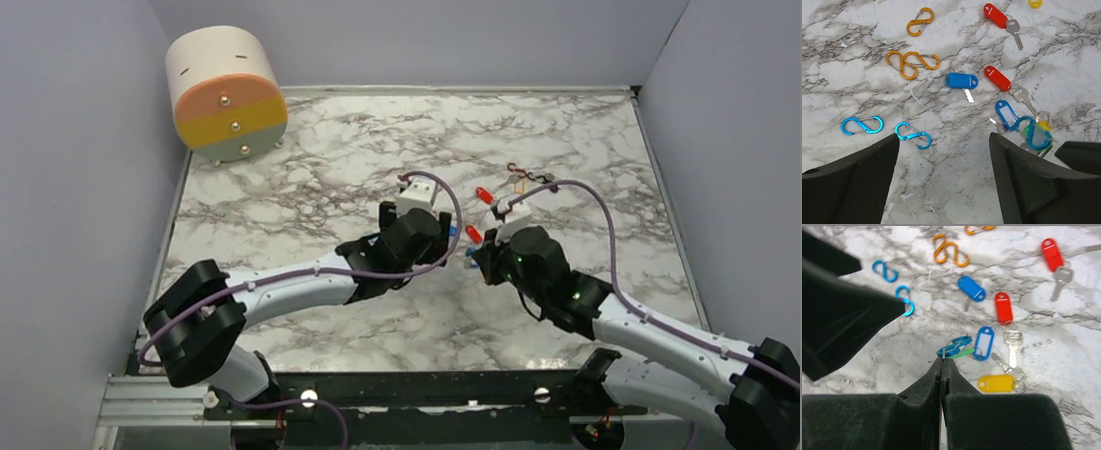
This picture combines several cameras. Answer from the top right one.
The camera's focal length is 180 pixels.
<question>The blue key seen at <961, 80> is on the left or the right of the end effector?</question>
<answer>right</answer>
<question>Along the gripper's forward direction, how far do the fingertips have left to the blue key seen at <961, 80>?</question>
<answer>4.9 inches</answer>
